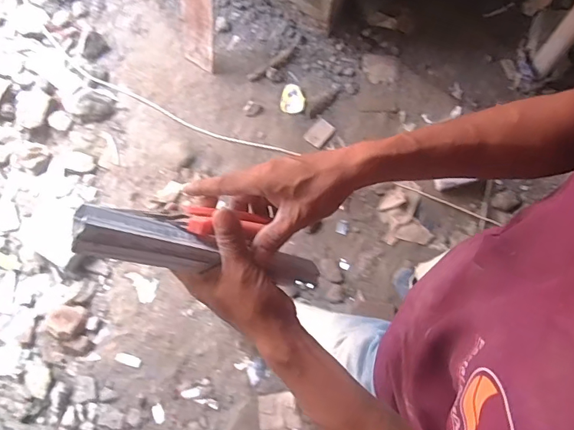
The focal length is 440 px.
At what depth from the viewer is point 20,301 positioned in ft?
4.76

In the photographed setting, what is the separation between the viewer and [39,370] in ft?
4.51

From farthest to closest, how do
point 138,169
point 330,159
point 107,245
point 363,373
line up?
point 138,169, point 363,373, point 330,159, point 107,245

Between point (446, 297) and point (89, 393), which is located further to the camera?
point (89, 393)

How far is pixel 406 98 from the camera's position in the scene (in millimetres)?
1529

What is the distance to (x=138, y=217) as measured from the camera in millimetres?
364

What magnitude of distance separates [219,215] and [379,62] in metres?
1.34

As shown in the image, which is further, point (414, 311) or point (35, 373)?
point (35, 373)

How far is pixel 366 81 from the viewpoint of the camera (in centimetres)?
152.8

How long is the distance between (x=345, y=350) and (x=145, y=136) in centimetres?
117.1

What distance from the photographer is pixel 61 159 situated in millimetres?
1571

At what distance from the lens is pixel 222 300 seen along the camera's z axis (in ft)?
1.24

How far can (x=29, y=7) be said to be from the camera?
1715mm

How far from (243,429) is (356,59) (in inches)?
49.82

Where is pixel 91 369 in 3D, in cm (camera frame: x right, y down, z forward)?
(-60.2, 47.7, 137.9)

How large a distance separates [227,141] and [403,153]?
120.3 cm

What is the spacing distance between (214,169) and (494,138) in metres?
1.22

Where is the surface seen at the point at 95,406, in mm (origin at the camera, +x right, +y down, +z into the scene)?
(-578, 579, 1352)

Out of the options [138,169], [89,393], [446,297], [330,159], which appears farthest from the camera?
[138,169]

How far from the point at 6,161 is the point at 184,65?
716 millimetres

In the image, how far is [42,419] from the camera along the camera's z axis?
1.34m

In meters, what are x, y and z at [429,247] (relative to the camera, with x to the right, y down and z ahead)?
(0.480, 0.108, 1.455)

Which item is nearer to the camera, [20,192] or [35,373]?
[35,373]
